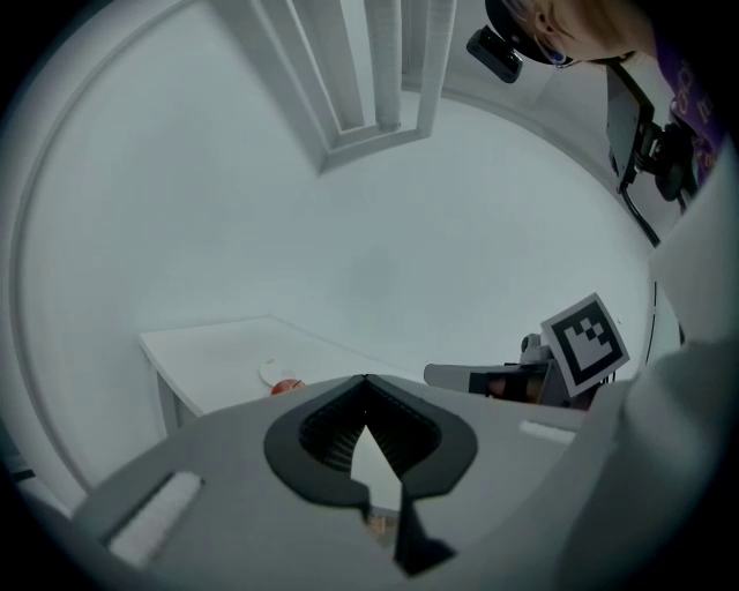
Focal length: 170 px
what depth is the point at (255,234) at
Answer in a sentence. The distance between the camera and the point at (255,234) comes out to 22.9 inches.
How far away from the viewer does the plate @ (274,372) sit? Answer in a sentence. In this image, the depth of the plate @ (274,372) is roughly 16.2 inches.
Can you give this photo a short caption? Gripper's view of a white room
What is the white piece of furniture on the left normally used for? Putting things on
Between the point at (261,292) and the point at (326,187), how much farther out is the latter? Answer in a sentence. Depth-wise, the point at (326,187) exceeds the point at (261,292) by 5.1 inches.
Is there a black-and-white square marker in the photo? Yes, there is a square marker with a black-and-white pattern on the right.
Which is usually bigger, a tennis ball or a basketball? A basketball is much bigger than a tennis ball.
